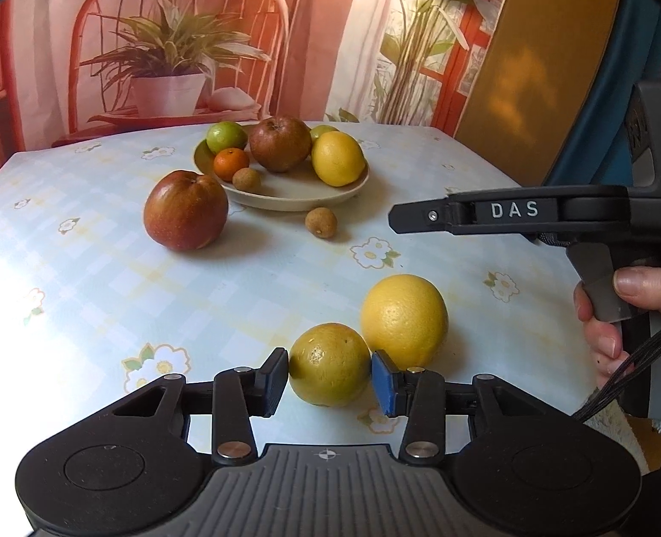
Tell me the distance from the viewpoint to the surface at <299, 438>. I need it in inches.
about 6.1 in
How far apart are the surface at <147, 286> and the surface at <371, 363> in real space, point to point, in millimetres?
about 167 mm
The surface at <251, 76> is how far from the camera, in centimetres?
about 50.6 cm
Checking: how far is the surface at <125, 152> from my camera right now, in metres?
about 0.339 m
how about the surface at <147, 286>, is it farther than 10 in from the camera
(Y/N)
N
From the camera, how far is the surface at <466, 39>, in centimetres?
about 57.5 cm
